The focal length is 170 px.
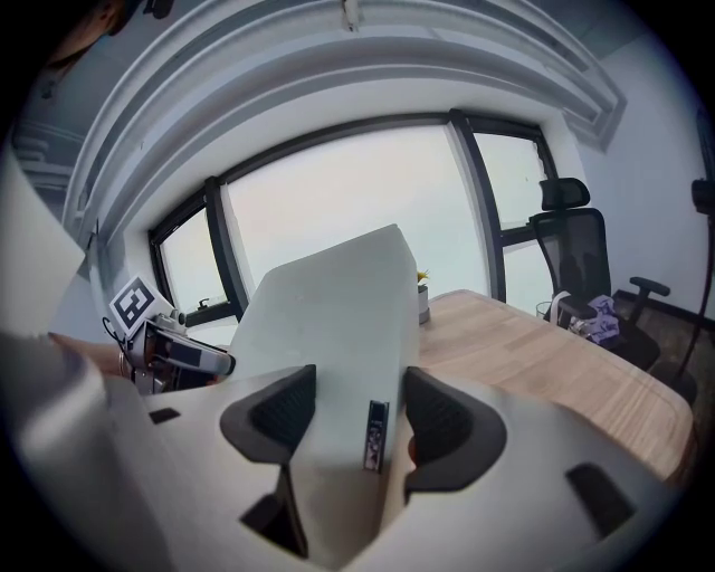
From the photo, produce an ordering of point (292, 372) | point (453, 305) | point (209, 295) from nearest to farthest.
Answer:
point (292, 372)
point (453, 305)
point (209, 295)

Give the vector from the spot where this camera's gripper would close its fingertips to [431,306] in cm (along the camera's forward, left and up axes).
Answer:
(50.4, -27.3, -3.0)

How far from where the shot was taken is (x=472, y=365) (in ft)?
0.896

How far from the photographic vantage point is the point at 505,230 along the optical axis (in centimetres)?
91.6

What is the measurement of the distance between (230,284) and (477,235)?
1647 millimetres

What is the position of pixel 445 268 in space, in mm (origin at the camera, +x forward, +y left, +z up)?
(1006, -530, 103)

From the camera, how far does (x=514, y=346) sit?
270 mm

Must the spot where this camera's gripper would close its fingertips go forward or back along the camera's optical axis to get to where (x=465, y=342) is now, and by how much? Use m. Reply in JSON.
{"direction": "forward", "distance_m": 0.243}

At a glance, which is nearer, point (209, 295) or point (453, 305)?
point (453, 305)

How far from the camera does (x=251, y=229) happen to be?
960mm

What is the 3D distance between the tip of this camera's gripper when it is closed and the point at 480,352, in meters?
0.333

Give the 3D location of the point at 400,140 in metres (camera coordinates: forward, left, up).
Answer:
(0.864, -0.246, 0.921)

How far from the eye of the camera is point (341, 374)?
0.098 meters

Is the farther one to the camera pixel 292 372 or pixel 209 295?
pixel 209 295

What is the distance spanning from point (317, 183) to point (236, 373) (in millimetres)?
1054

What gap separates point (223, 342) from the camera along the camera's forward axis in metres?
1.031

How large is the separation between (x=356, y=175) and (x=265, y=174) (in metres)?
0.602

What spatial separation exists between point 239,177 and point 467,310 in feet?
4.871

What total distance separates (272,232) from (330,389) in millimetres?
1099

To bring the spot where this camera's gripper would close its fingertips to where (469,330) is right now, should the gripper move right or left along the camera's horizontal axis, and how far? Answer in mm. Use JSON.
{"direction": "right", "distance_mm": 288}

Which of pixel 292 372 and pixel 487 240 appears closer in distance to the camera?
pixel 292 372

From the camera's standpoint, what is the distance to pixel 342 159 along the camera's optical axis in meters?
0.889

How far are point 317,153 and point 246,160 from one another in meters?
0.480

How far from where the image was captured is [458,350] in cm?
33.2

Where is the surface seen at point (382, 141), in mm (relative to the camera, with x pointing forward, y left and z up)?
(867, -131, 903)

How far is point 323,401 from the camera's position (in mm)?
92

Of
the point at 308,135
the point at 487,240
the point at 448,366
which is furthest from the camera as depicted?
the point at 487,240
